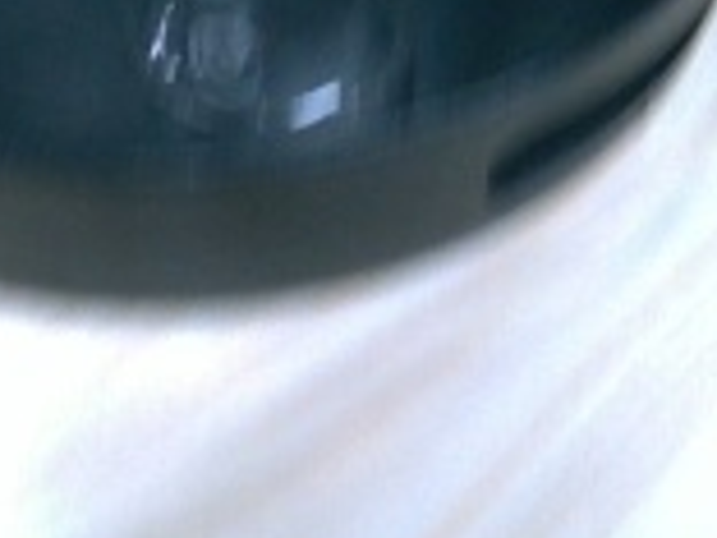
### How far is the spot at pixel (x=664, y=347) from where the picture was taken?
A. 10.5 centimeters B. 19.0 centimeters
B.

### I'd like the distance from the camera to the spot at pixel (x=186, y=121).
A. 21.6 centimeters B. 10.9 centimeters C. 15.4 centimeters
A.

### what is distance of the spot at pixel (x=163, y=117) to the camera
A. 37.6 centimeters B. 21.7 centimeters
B.

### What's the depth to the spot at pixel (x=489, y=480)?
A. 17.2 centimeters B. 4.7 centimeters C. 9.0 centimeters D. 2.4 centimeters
A.

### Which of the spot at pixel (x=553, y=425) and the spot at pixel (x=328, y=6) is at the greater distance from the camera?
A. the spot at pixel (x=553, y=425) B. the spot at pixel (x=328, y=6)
B.

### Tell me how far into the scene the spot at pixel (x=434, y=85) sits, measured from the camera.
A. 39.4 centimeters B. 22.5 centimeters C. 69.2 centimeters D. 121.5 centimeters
B.

